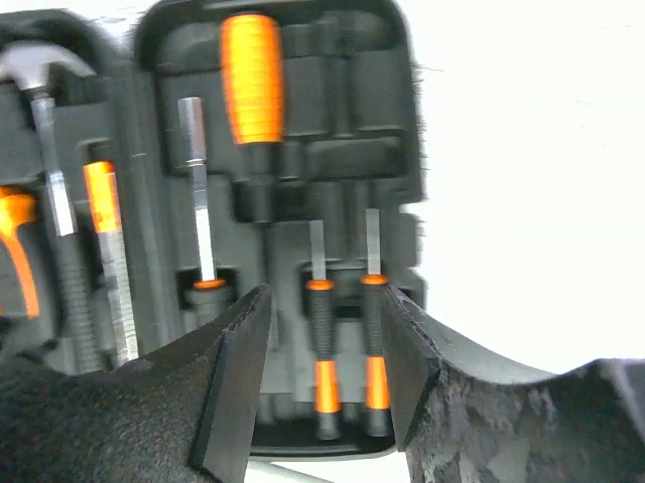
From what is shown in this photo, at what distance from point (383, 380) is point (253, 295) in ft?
0.401

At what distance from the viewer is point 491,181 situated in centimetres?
22.3

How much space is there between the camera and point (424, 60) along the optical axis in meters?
0.215

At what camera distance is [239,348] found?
0.327 ft

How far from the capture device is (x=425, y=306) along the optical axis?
21.3cm

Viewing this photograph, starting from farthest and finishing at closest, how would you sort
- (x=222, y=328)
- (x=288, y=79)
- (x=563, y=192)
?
(x=563, y=192) → (x=288, y=79) → (x=222, y=328)

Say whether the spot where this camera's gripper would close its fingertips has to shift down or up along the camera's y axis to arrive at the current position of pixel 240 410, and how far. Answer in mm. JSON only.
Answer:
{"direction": "down", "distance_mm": 23}

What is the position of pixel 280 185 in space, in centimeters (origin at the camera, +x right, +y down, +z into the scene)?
(-2.4, -3.2, 21.2)

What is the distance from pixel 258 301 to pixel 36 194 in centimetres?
18.9

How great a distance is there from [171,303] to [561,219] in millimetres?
226

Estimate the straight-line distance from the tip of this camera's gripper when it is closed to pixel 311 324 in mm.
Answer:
77

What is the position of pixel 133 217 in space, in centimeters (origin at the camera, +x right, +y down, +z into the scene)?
(-10.6, -1.6, 21.7)

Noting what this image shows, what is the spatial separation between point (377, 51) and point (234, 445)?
0.178 metres

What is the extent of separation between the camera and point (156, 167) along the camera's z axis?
215mm

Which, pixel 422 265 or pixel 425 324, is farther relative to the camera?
pixel 422 265

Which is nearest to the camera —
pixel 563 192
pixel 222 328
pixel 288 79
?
pixel 222 328

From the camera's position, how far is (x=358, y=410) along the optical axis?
0.229 meters

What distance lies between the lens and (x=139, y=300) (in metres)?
0.223

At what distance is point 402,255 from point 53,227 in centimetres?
20.4

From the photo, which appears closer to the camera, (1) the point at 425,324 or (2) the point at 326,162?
(1) the point at 425,324

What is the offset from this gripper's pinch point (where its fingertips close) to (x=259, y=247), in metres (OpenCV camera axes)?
(-0.036, -0.018, 0.068)

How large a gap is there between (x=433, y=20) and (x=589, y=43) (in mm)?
82

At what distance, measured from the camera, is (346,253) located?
0.696 feet

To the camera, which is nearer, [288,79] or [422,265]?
[288,79]

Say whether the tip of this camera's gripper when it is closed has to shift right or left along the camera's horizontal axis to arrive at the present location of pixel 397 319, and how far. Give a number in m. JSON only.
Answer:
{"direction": "right", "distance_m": 0.021}

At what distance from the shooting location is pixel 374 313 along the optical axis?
0.215 metres

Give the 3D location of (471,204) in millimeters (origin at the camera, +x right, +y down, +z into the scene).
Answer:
(83, -24, 226)
